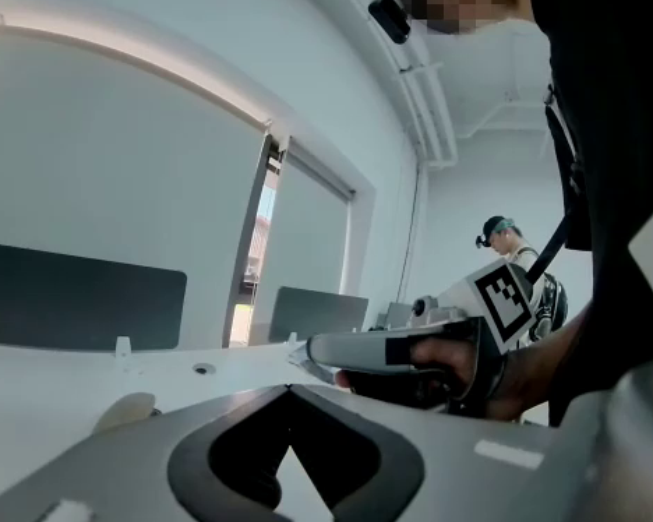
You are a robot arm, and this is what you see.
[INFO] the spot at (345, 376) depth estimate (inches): 6.4
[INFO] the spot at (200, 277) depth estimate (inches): 27.8
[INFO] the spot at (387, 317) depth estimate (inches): 67.5
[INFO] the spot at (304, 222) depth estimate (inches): 46.8
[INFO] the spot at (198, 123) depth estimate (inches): 25.4
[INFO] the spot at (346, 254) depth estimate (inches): 60.3
